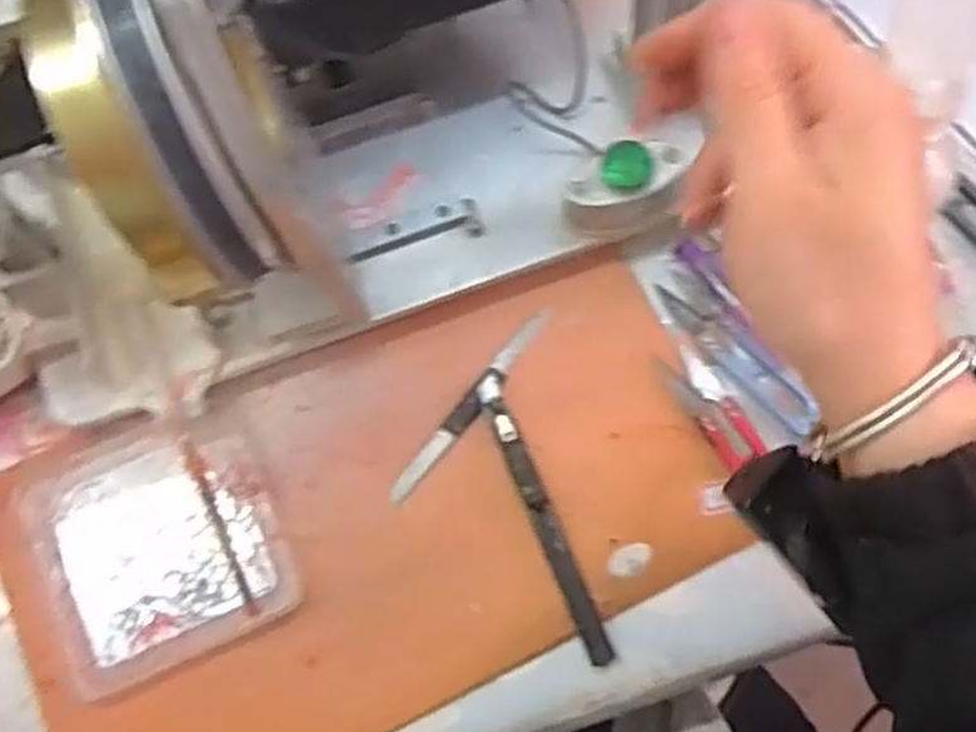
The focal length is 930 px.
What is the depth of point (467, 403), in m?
0.433
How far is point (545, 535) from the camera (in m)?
0.411
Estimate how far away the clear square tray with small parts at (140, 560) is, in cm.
41.2
